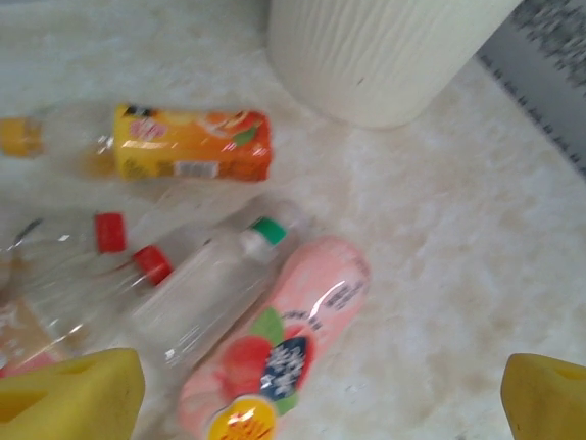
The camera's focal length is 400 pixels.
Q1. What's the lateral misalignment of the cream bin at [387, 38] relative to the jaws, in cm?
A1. 5.5cm right, more or less.

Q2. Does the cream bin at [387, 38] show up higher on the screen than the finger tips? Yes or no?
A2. Yes.

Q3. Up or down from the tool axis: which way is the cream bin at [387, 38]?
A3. It's up in the gripper's frame.

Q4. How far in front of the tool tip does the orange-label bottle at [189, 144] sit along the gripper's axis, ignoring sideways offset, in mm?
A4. Looks like 247mm.

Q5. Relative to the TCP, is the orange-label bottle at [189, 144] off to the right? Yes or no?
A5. no

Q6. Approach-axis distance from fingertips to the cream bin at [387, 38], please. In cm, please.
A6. Roughly 30.9cm ahead of the tips.

